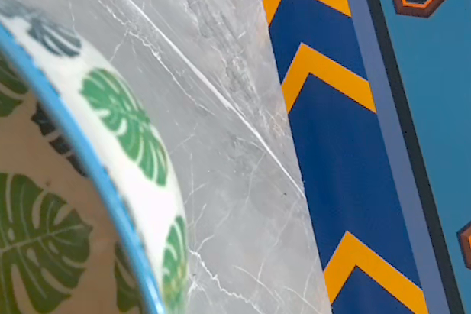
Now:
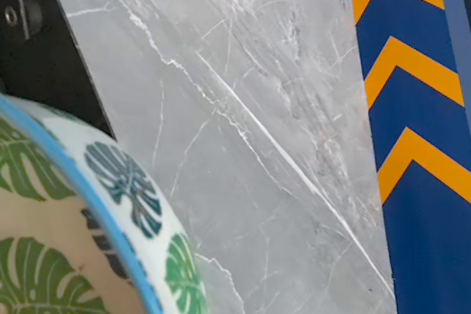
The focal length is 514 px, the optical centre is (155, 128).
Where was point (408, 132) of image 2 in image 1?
[303, 47]
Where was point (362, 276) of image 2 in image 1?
[277, 182]
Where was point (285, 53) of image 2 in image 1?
out of view
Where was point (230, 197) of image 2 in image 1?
[151, 117]
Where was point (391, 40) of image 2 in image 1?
out of view
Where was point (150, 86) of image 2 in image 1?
[58, 8]
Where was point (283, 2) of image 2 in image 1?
out of view
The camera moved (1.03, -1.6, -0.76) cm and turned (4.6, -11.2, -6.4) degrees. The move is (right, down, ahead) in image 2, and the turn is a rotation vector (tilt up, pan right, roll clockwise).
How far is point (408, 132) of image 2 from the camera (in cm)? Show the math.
Match in image 1: (303, 47)
Lens distortion: small, but non-square pixels can throw off triangulation
Estimated depth ≈ 46.0 cm
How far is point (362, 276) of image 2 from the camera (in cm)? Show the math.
Match in image 1: (277, 182)
Lens distortion: small, but non-square pixels can throw off triangulation
Estimated depth ≈ 35.5 cm
